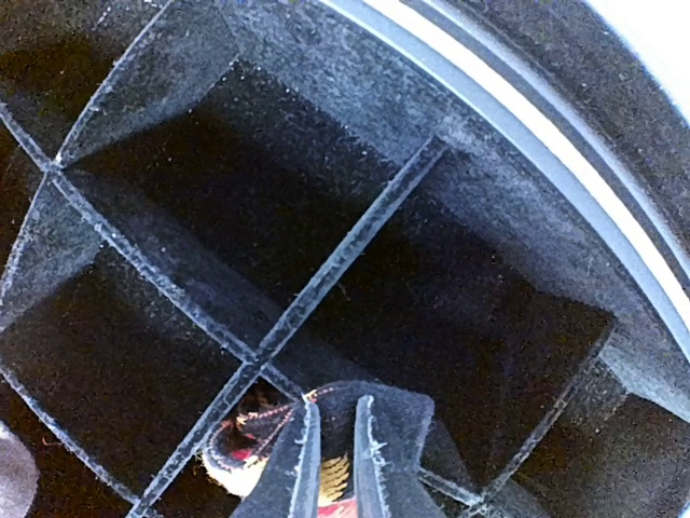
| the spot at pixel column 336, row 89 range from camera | 0.107 metres |
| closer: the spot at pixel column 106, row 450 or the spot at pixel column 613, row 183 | the spot at pixel column 613, row 183 |
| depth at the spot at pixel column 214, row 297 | 0.105 metres |
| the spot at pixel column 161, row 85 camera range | 0.109 metres |
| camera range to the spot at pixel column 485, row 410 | 0.124 metres |
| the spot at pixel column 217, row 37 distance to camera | 0.114 metres |
